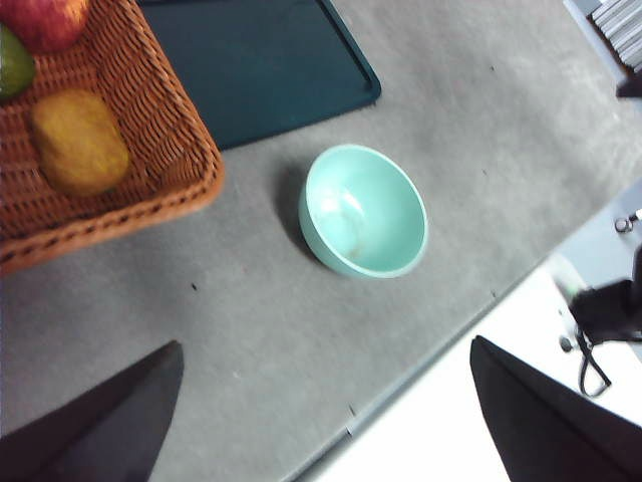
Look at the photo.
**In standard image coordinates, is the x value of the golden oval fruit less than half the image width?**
Yes

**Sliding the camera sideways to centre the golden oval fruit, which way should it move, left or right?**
Left

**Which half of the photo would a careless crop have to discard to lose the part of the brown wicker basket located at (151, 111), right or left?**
Left

